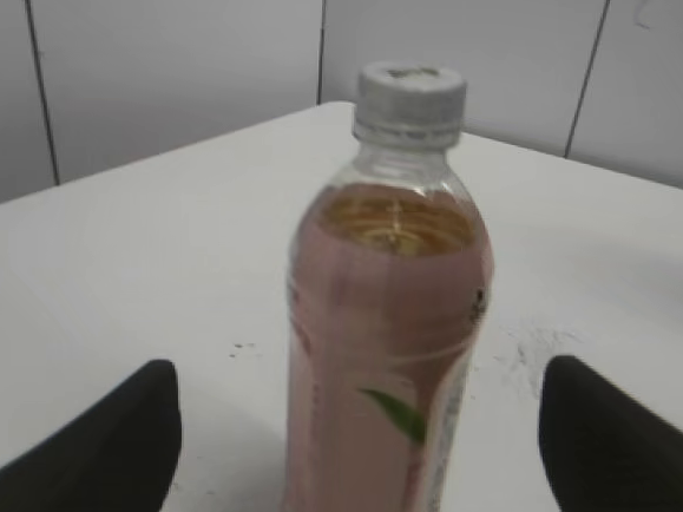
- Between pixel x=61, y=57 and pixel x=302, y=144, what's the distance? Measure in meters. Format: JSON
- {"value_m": 0.273}
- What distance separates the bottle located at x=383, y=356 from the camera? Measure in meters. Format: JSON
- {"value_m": 0.161}
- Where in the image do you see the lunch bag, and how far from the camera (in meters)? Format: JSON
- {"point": null, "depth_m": null}
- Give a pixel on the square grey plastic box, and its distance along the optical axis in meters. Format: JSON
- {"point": null, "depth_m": null}
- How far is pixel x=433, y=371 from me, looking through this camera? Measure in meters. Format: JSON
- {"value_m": 0.168}
